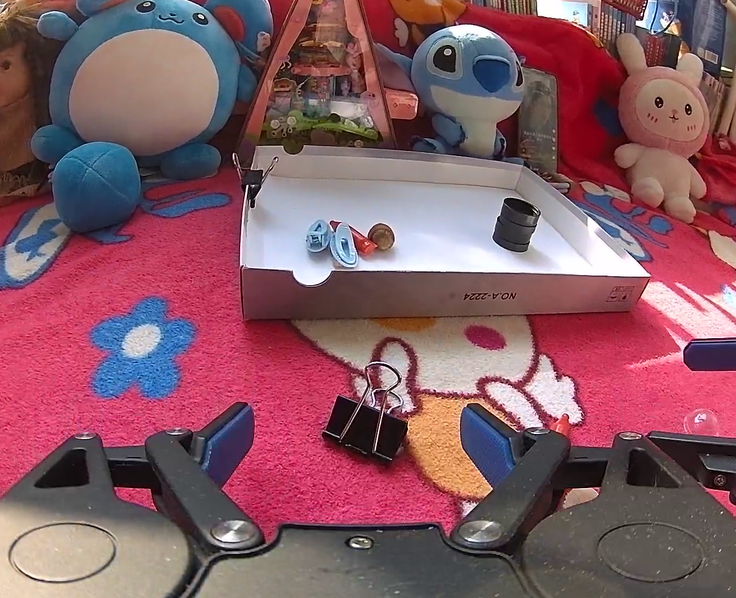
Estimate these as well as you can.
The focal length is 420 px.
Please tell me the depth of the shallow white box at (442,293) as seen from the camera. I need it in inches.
9.6 inches
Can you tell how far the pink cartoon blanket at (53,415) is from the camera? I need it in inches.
6.1 inches
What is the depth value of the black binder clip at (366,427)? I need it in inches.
6.9 inches
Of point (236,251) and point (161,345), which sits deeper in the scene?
point (236,251)
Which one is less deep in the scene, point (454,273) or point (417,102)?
point (454,273)
